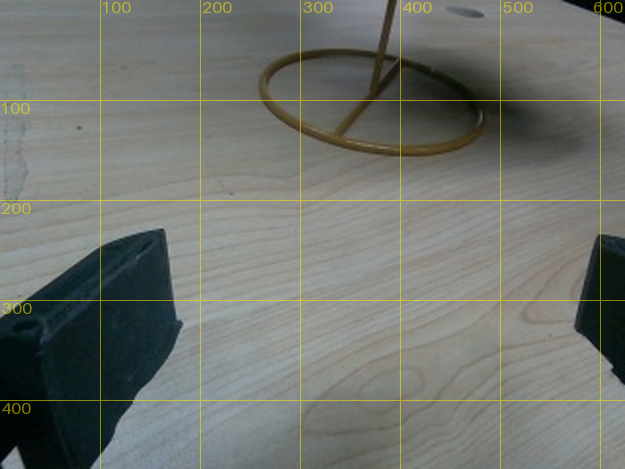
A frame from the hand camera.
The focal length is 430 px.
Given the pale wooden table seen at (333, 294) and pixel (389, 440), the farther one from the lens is the pale wooden table seen at (333, 294).
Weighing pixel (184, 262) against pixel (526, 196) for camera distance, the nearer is pixel (184, 262).
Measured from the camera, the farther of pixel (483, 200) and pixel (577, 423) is pixel (483, 200).
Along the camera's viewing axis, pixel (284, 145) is twenty-five centimetres out.
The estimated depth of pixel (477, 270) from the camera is eighteen centimetres.
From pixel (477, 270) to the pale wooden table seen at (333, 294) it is seven centimetres.
